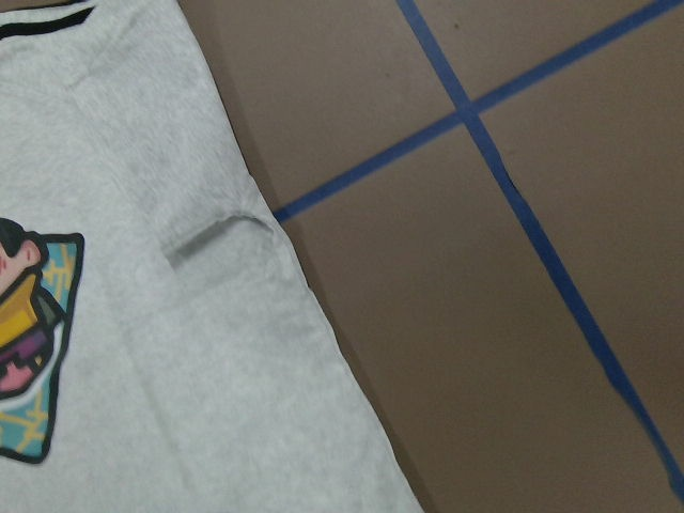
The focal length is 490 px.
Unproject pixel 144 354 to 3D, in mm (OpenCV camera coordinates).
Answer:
(-144, 72, 358)

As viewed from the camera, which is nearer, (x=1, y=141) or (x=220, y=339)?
(x=220, y=339)

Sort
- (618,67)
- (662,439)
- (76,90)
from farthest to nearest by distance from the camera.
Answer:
1. (76,90)
2. (618,67)
3. (662,439)

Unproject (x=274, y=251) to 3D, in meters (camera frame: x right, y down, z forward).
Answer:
(-0.048, -0.002, 0.344)

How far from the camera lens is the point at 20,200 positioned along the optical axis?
15.91 inches

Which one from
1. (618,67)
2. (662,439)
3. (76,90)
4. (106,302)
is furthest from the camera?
(76,90)

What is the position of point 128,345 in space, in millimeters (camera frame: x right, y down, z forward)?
(-157, 67, 362)

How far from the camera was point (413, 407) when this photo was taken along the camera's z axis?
0.312 meters

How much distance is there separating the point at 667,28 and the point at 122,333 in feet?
1.362

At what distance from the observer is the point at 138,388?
35.6cm

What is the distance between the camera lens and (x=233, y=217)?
35.3 cm

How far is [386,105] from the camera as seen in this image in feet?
1.105

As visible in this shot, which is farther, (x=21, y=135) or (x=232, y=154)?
(x=21, y=135)

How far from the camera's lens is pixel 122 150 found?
38.2 cm

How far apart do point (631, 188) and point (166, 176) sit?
31.4 centimetres

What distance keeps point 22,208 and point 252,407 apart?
254 mm

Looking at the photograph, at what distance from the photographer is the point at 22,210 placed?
40.2 centimetres

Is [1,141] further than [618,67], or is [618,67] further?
[1,141]

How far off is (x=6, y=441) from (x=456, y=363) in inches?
13.71

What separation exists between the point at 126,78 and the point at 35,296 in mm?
186

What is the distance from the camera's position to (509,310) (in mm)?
304

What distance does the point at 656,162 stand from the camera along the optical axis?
29.2 centimetres

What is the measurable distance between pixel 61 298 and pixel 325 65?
0.879 feet
